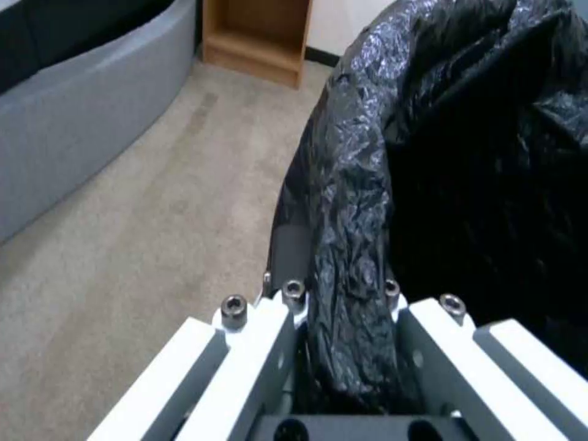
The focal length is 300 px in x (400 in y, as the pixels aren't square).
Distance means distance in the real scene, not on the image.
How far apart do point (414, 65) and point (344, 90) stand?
45 millimetres

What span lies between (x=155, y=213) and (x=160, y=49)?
38.4cm

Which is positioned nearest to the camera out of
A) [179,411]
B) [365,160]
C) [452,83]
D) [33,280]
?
[179,411]

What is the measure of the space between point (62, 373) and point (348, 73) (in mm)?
512

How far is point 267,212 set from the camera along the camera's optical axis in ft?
2.385

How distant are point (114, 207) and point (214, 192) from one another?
0.215 m

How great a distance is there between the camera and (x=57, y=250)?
1.778ft

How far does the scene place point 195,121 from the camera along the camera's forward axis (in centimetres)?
91.1

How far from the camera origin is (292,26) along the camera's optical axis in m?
1.367

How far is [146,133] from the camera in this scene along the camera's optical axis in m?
0.820

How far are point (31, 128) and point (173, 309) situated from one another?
34.3 centimetres

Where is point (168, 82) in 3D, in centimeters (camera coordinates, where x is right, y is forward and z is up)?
(-37.9, 89.0, 30.9)

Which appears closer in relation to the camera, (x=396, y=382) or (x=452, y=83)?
(x=396, y=382)

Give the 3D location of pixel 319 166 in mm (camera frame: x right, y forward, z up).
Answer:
(9, 112, 15)

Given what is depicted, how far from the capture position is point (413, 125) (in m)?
0.154

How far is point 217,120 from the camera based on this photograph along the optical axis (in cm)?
94.0

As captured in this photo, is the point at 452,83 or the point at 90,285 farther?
the point at 90,285

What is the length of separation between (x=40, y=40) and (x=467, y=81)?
0.671 metres

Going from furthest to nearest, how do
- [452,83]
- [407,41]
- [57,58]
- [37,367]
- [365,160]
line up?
[57,58] → [37,367] → [452,83] → [407,41] → [365,160]

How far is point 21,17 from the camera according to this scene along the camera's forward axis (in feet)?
1.557

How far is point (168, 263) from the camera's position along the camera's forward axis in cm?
57.8

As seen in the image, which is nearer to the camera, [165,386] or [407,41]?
[165,386]

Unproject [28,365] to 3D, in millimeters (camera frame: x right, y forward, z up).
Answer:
(-381, 422, -155)
